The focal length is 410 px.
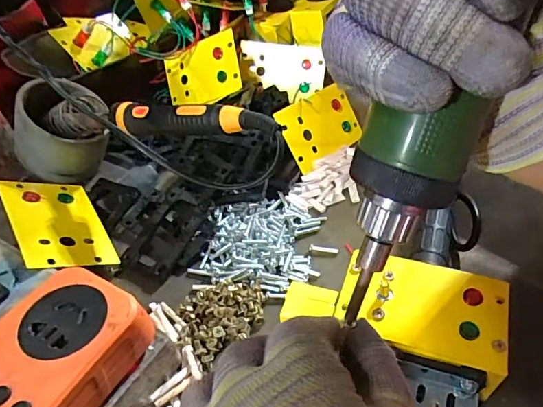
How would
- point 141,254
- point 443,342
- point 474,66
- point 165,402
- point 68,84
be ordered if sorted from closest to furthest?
point 474,66, point 443,342, point 165,402, point 141,254, point 68,84

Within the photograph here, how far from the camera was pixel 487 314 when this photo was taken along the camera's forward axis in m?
0.22

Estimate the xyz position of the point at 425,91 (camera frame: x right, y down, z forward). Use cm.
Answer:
(4.4, -3.1, 11.8)

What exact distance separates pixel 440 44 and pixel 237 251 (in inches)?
8.88

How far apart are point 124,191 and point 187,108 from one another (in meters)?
0.12

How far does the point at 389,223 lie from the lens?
155mm

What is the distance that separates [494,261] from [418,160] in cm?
19.9

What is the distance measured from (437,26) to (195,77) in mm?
375

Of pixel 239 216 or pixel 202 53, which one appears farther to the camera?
pixel 202 53

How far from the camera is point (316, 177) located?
376mm

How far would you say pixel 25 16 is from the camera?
483mm

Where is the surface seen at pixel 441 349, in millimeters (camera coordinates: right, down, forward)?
(93, 79, 207)

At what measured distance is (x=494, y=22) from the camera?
11.1 cm

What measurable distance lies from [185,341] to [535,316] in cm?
23.8

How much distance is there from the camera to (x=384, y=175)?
0.469 feet

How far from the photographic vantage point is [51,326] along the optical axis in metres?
0.21

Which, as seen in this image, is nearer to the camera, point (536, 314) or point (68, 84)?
point (536, 314)

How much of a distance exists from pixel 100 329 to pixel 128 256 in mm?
119

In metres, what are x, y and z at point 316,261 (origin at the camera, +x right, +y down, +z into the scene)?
(0.035, 0.046, 0.315)

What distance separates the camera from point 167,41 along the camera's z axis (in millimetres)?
465

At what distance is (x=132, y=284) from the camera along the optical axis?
1.027ft

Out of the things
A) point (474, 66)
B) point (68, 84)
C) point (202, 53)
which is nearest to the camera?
point (474, 66)

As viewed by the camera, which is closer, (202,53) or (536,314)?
(536,314)
